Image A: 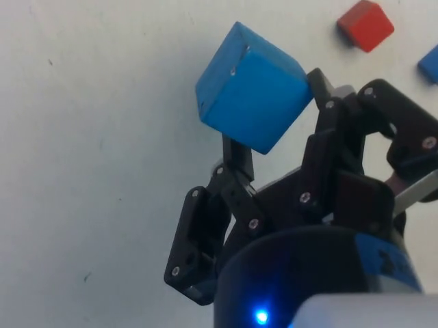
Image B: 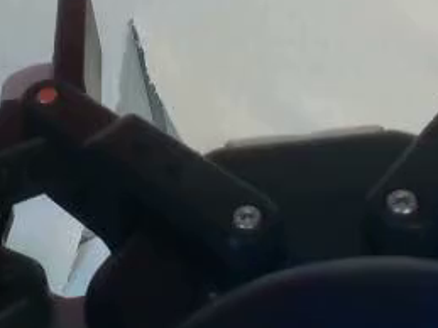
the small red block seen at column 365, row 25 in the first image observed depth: 33.1 centimetres
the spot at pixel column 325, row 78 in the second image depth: 72.9 centimetres
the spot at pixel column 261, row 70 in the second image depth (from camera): 71.9 centimetres
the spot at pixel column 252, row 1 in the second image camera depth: 67.9 centimetres
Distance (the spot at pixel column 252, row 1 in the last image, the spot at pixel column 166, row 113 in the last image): 11.0 centimetres
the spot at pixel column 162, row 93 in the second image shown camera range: 72.6 centimetres
